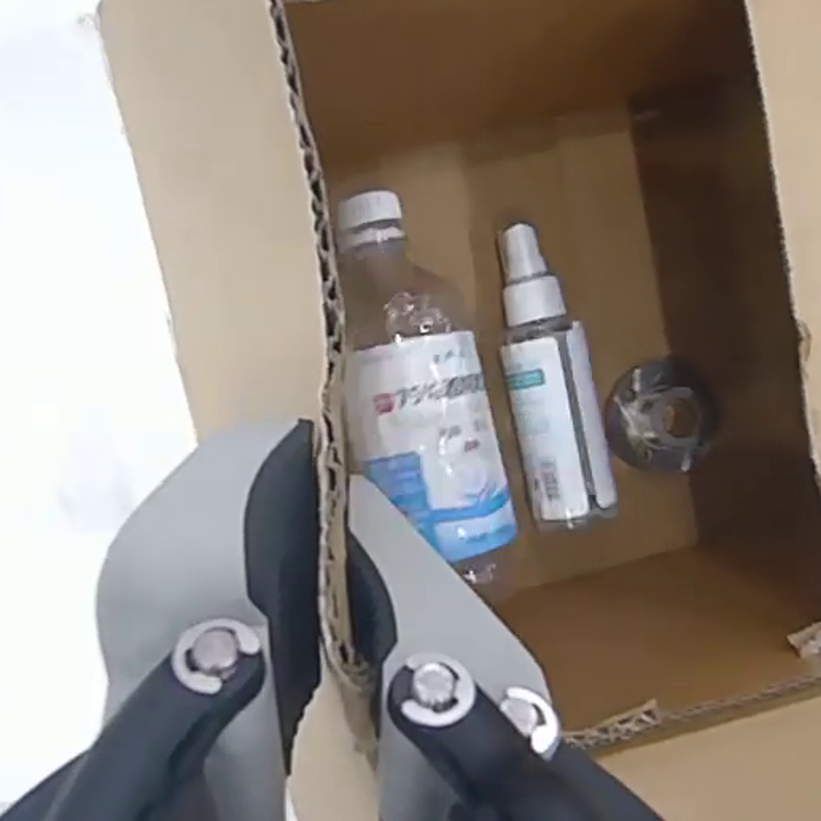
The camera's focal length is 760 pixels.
the bottle at (549, 379) real-world length - 14.1 cm.
sensor-to-white cap at (529, 287) distance - 34.6 cm.
lens-to-bottle at (549, 379) distance - 34.3 cm.
